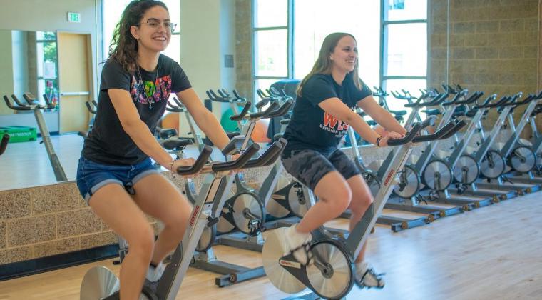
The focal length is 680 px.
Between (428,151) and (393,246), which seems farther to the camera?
(428,151)

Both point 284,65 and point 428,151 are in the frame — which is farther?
point 284,65

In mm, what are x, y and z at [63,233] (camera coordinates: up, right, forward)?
(-578, -1440, 4758)

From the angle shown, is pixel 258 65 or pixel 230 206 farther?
pixel 258 65

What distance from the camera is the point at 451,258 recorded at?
472 centimetres

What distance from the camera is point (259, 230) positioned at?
506 cm

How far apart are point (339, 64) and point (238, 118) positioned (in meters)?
1.32

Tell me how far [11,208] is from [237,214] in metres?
1.58

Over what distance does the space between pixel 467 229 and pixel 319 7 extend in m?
3.72

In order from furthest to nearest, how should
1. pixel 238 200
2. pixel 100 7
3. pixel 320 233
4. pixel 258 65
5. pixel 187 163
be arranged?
pixel 258 65 > pixel 100 7 > pixel 238 200 > pixel 320 233 > pixel 187 163

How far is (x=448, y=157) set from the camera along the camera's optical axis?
7234 mm

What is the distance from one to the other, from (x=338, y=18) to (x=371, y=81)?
0.86 m

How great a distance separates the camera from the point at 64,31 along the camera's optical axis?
7.00 m

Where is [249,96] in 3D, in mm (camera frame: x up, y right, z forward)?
(591, -234, 7609)

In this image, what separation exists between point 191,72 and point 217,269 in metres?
2.67

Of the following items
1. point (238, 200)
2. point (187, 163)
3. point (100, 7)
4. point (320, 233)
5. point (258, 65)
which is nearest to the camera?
point (187, 163)

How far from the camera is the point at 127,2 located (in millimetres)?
5980

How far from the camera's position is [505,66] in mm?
8578

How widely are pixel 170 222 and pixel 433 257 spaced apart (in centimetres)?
250

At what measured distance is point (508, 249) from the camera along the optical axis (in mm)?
4949

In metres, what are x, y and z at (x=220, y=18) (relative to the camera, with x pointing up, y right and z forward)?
(1.34, -0.52, 7.00)

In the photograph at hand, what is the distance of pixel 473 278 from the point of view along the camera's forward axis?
4.20m

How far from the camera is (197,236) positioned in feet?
9.43
